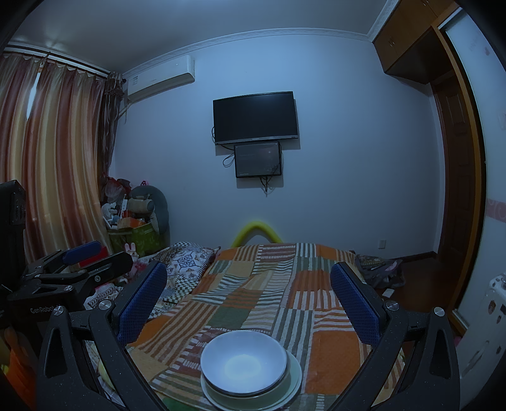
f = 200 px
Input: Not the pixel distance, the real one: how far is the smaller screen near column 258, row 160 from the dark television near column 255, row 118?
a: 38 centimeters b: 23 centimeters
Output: a: 38 centimeters
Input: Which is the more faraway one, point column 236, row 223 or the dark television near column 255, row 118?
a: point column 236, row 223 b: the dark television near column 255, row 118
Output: a: point column 236, row 223
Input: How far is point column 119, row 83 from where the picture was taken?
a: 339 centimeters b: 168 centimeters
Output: b: 168 centimeters
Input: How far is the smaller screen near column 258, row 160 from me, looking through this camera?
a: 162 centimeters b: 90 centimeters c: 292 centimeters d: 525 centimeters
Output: a: 162 centimeters
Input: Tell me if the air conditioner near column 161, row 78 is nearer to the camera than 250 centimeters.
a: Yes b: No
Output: a: Yes
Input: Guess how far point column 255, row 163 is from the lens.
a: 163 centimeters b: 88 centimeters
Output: a: 163 centimeters
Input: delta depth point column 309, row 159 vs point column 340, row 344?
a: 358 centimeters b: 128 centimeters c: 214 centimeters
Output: b: 128 centimeters
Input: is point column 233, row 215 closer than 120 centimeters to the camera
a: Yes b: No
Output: b: No
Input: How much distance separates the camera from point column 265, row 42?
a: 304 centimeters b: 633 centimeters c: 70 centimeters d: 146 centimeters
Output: d: 146 centimeters
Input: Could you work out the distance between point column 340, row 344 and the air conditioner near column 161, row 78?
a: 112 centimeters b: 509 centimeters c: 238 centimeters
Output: c: 238 centimeters
